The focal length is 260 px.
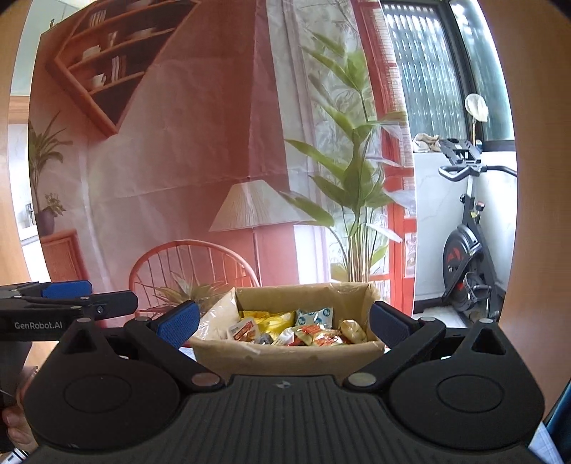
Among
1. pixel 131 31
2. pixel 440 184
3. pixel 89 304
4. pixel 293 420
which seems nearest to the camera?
pixel 293 420

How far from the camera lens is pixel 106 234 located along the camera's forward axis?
0.65m

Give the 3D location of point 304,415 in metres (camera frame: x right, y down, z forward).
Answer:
(0.005, 0.036, 0.045)

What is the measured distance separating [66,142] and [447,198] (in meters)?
1.99

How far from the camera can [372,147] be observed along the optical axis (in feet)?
2.25

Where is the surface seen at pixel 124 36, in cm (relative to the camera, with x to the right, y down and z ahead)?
(-47.1, -60.1, 51.8)

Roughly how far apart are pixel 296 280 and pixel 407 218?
0.38 metres

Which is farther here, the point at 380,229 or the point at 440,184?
the point at 440,184

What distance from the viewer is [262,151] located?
0.66 meters

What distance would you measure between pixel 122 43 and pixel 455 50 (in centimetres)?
208.7

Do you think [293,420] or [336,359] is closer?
[293,420]

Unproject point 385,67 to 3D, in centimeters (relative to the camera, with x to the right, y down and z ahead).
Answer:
(31.2, -51.0, 63.7)

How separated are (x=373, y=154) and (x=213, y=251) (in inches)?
20.25

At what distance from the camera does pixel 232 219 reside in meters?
0.69

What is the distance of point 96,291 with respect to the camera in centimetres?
67.9

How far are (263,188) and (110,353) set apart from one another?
64.0 cm

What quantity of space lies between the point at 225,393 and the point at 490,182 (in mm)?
1601

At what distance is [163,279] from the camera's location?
703 millimetres

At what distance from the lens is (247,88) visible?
0.61 m

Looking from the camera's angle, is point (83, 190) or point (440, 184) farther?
point (440, 184)

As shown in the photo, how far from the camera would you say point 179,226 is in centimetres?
67.6

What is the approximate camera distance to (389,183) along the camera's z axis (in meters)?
0.71

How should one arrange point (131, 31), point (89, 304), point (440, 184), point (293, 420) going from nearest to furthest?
point (293, 420) < point (89, 304) < point (131, 31) < point (440, 184)
